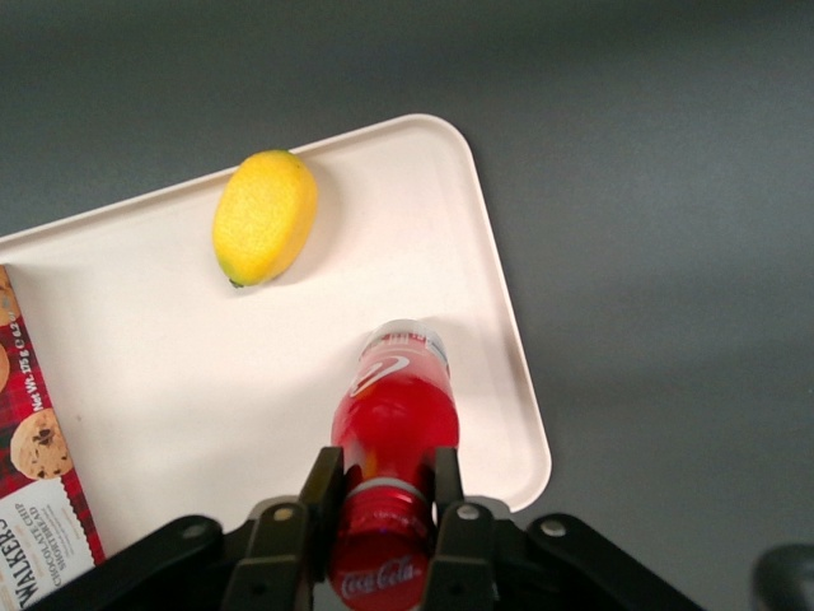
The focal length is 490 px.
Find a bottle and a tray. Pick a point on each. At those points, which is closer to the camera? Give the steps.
Bottle: at (397, 414), depth ≈ 16.4 cm
Tray: at (196, 387), depth ≈ 32.1 cm
Compare the depths: 16.4 < 32.1
Answer: bottle
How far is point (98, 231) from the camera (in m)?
0.319
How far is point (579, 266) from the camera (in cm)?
31.3
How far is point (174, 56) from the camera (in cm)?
31.4
